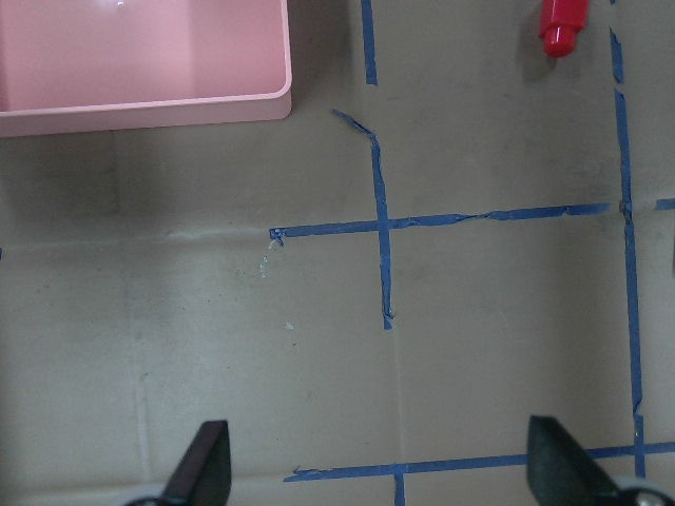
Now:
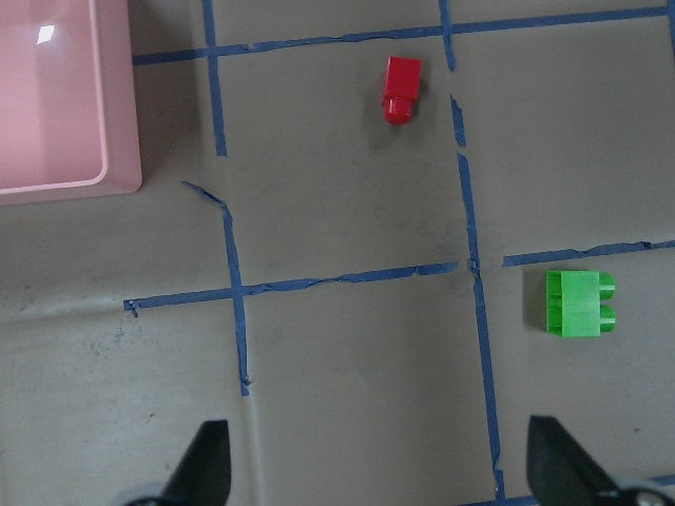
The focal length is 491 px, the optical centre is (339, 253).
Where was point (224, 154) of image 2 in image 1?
[374, 82]
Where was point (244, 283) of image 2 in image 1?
[390, 216]
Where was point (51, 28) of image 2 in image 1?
out of view
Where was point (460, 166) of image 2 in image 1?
[617, 103]
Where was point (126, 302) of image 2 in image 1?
[271, 230]
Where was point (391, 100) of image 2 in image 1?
[558, 28]
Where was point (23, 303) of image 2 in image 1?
[169, 227]
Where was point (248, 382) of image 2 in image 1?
[391, 315]
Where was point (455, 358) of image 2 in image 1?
[601, 301]
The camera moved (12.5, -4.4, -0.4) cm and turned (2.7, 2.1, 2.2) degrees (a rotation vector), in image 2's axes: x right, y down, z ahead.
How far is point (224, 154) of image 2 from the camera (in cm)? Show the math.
Match in image 1: (374, 82)
Lens distortion: small
With the camera's turn undone = (374, 82) rotated by (-2.7, -2.1, -2.2) degrees = (350, 107)
Shift in x = 350 − 224 = 126 px
Pixels from centre = 350 − 339 = 11 px
Depth = (focal length × move right − pixels from centre × move ahead) ÷ shift = (491 × 12.5 − 11 × (-0.4)) ÷ 126 = (6137.5 − (-4.4)) ÷ 126 = 6141.9 ÷ 126 = 48.7 cm
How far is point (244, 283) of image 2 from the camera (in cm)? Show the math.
Match in image 1: (390, 216)
Lens distortion: small
With the camera's turn undone = (390, 216) rotated by (-2.7, -2.1, -2.2) degrees = (371, 238)
Shift in x = 371 − 244 = 127 px
Pixels from centre = 371 − 339 = 32 px
Depth = (focal length × move right − pixels from centre × move ahead) ÷ shift = (491 × 12.5 − 32 × (-0.4)) ÷ 127 = (6137.5 − (-12.8)) ÷ 127 = 6150.3 ÷ 127 = 48.4 cm
